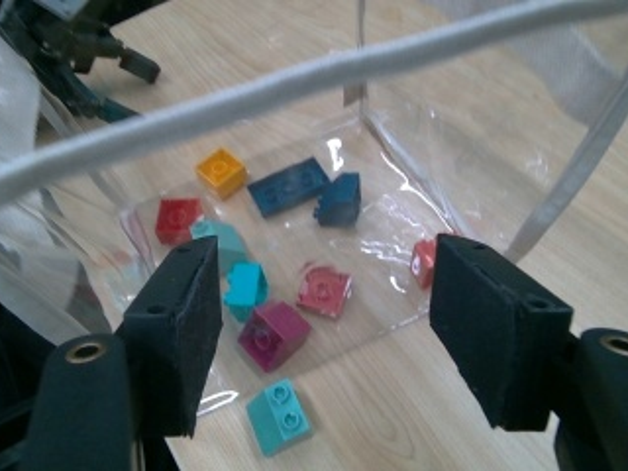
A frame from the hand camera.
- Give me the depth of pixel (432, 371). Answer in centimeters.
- Seen from the camera, pixel (432, 371) lies at a depth of 28 cm.
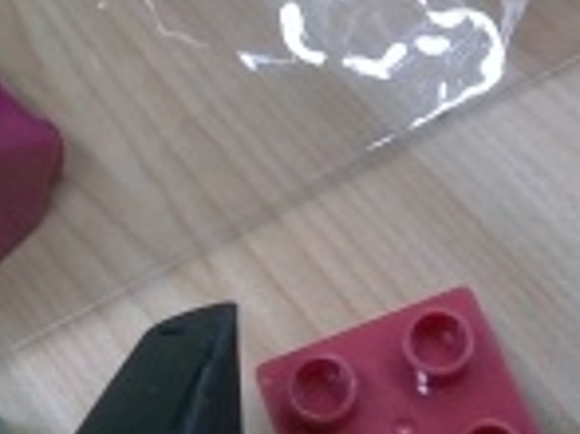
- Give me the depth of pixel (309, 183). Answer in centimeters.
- Seen from the camera, pixel (309, 183) lies at a depth of 14 cm.
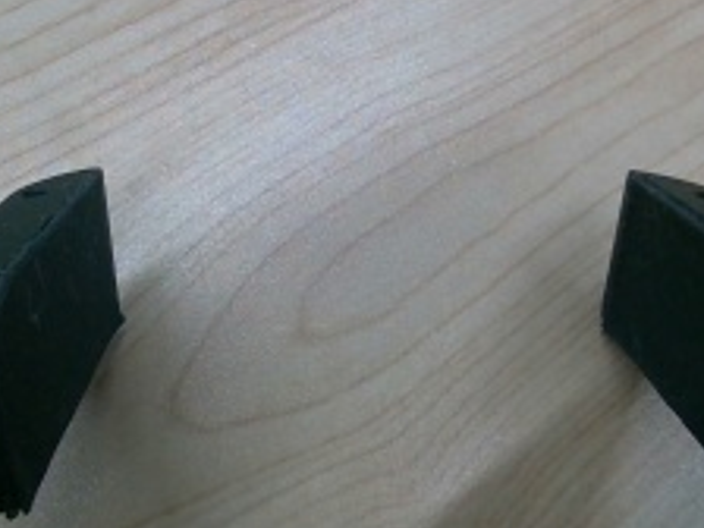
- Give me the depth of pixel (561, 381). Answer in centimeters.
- Seen from the camera, pixel (561, 381) lies at a depth of 10 cm.
